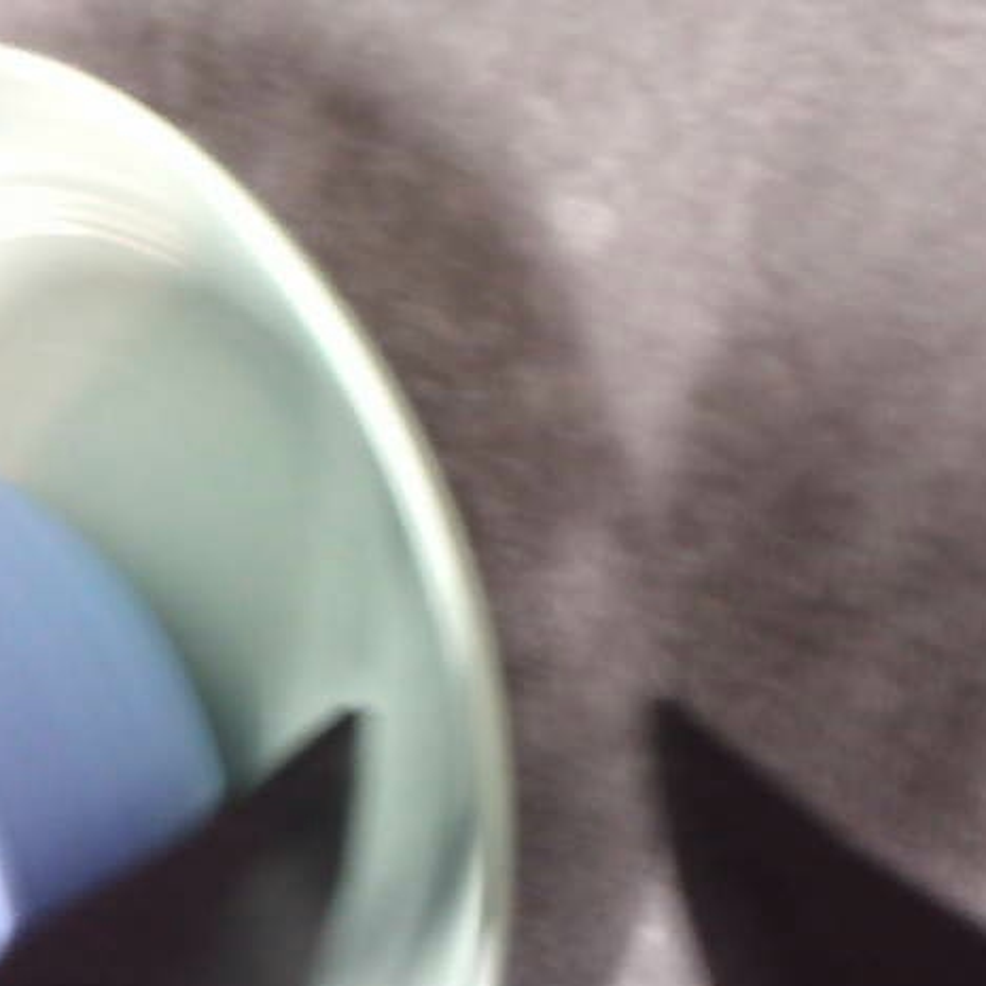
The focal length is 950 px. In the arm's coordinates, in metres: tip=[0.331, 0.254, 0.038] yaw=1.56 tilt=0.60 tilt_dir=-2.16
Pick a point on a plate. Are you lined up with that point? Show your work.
Plate: pixel (58, 297)
Spot straight below the gripper: (514, 735)
Error right in the picture ~ -0.081 m
Error up in the picture ~ 0.060 m
Picture right, in the arm's axes = (cos(yaw), sin(yaw)) = (cos(1.56), sin(1.56)) = (0.011, 1.000)
Picture up, in the arm's axes = (-sin(yaw), cos(yaw)) = (-1.000, 0.011)
Move = error right * picture right + error up * picture up = -0.081 * (0.011, 1.000) + 0.060 * (-1.000, 0.011) = (-0.061, -0.080) m
Target = tip + move = (0.331, 0.254) + (-0.061, -0.080) = (0.270, 0.174) m
Distance to move = sqrt((-0.061)**2 + (-0.080)**2) = 0.101 m
Lined up (within 0.02 m)? 0.101 >= 0.02, so no
